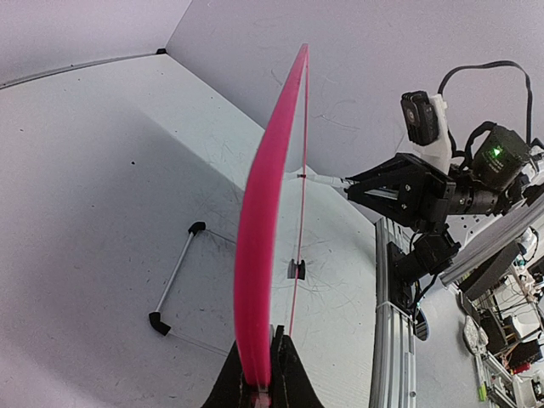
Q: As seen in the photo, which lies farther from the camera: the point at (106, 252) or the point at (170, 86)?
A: The point at (170, 86).
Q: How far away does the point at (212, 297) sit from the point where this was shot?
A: 12.5 in.
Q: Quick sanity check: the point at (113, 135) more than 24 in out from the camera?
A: No.
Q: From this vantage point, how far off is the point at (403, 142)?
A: 25.0 in.
